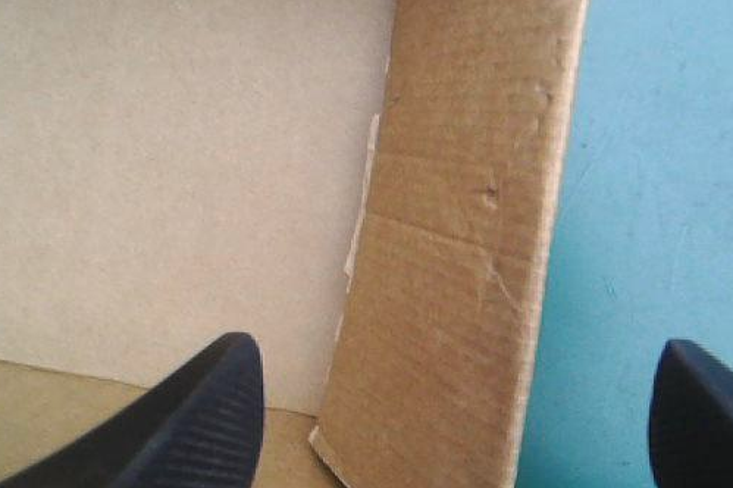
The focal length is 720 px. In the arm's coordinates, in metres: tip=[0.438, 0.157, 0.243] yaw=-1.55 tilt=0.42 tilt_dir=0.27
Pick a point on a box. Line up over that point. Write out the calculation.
Box: pixel (188, 153)
Where the gripper would land: (495, 301)
Gap right in the picture: about -0.118 m
Gap up in the picture: about 0.053 m
Picture right, in the arm's axes = (cos(yaw), sin(yaw)) = (cos(-1.55), sin(-1.55)) = (0.021, -1.000)
Picture up, in the arm's axes = (-sin(yaw), cos(yaw)) = (1.000, 0.021)
Move = gap right * picture right + gap up * picture up = -0.118 * (0.021, -1.000) + 0.053 * (1.000, 0.021) = (0.051, 0.119) m
Target = tip + move = (0.438, 0.157) + (0.051, 0.119) = (0.489, 0.276) m
Distance to move = sqrt(0.051^2 + 0.119^2) = 0.129 m
Lined up before the move (within 0.02 m)? 0.129 >= 0.02, so no
